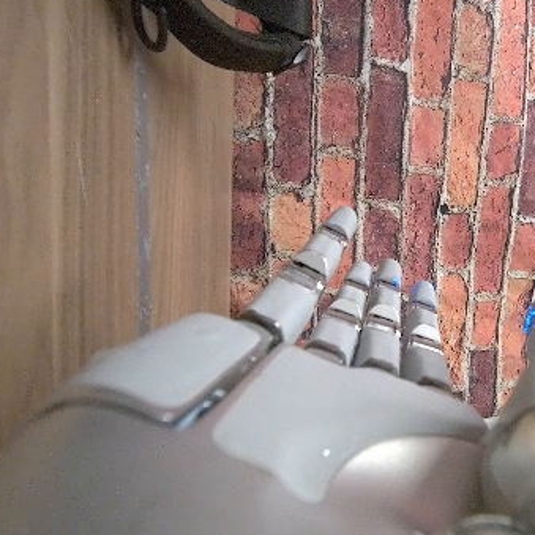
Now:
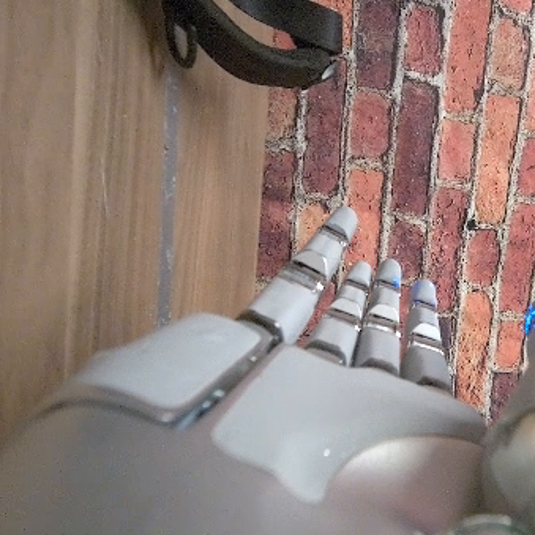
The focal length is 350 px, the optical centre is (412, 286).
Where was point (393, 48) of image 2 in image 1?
[360, 34]
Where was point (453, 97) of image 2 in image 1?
[422, 83]
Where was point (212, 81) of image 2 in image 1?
[179, 67]
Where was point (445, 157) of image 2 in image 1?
[416, 142]
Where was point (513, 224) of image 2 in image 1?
[484, 208]
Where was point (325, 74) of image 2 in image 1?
[297, 59]
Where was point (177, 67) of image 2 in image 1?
[145, 51]
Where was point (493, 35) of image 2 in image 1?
[457, 21]
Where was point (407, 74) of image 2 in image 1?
[375, 61]
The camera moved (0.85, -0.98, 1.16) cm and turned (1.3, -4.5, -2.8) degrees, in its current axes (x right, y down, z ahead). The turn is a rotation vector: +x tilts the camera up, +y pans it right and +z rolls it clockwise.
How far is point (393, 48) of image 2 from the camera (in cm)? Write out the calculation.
Same point in image 1: (360, 34)
Lens distortion: small, but non-square pixels can throw off triangulation
Depth by eye ~ 52.4 cm
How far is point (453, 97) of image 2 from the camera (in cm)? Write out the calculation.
Same point in image 1: (422, 83)
Lens distortion: small, but non-square pixels can throw off triangulation
Depth by eye ~ 54.8 cm
